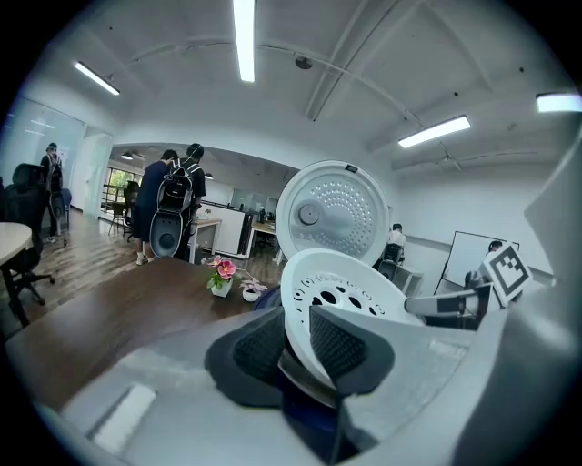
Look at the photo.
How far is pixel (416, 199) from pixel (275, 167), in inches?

131

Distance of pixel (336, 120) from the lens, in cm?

217

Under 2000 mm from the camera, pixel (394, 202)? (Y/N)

N

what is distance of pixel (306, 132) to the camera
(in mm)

2733

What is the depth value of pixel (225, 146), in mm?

2596

